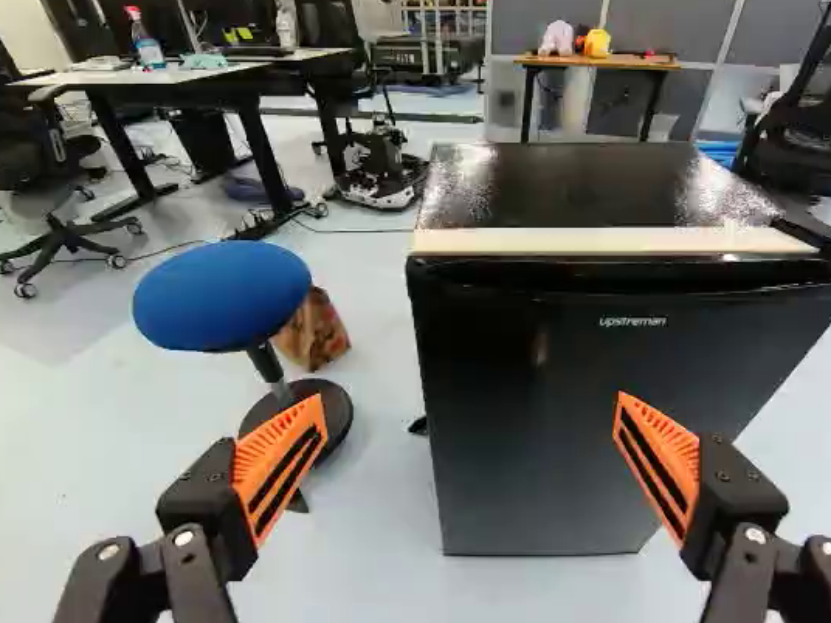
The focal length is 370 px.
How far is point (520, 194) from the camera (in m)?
0.484
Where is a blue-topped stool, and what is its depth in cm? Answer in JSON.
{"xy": [222, 298], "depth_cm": 66.0}
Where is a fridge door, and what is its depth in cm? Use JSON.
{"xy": [575, 419], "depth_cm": 50.4}
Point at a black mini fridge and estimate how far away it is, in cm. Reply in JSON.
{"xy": [606, 186], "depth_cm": 50.3}
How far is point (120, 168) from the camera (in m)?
2.906
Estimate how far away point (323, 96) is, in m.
2.051
